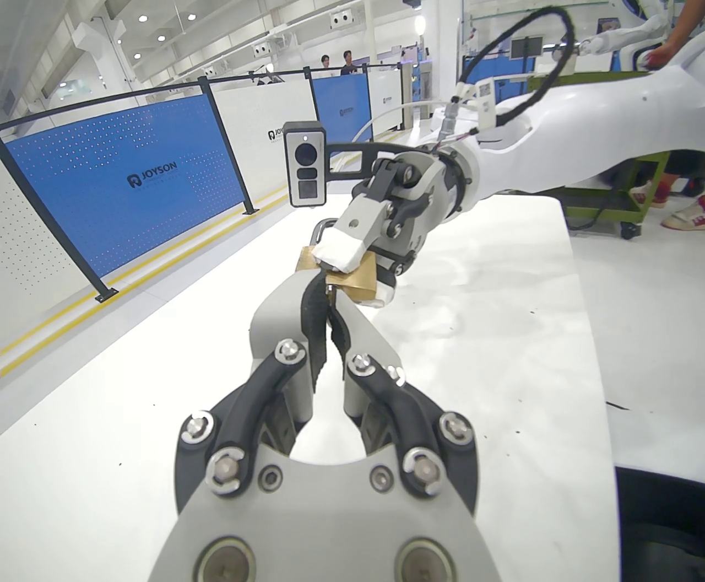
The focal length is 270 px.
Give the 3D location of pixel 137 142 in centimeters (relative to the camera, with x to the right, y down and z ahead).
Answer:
(-134.0, -104.2, 171.9)

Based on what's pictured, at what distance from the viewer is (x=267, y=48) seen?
14.870 feet

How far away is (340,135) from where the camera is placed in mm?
3403

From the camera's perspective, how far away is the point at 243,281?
0.470 m

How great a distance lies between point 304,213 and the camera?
67.9 cm

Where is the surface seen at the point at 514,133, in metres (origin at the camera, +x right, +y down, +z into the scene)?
(0.182, -0.161, 0.252)

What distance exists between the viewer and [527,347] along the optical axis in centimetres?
27.2

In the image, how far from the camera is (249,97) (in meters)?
2.332

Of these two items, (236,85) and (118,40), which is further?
(118,40)

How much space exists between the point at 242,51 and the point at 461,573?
6.645 meters

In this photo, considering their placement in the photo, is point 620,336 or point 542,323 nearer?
point 542,323

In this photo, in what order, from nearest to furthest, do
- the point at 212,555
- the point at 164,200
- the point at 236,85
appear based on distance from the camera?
the point at 212,555
the point at 164,200
the point at 236,85

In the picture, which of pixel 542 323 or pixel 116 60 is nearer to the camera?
pixel 542 323

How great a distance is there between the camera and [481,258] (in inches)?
15.92

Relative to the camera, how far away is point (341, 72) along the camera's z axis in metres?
3.183

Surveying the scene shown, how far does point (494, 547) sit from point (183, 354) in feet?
1.229

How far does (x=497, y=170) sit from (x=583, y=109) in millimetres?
96

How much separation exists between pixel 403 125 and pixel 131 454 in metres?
5.131

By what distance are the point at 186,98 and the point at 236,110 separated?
1.511 feet

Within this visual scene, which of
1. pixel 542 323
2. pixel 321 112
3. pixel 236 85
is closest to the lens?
pixel 542 323

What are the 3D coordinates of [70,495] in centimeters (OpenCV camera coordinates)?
(-25.4, 19.4, 22.3)

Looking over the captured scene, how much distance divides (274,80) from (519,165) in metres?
3.135

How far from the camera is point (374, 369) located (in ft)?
0.283
